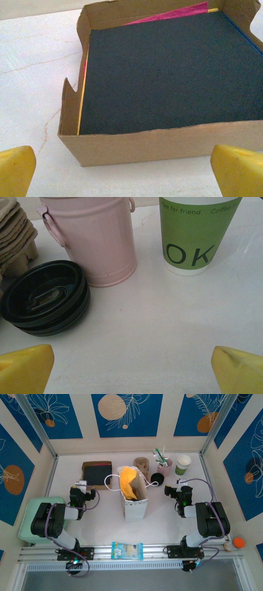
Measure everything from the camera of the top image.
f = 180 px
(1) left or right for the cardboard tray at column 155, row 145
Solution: Right
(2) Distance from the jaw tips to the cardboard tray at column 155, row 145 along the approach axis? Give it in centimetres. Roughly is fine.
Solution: About 3 centimetres
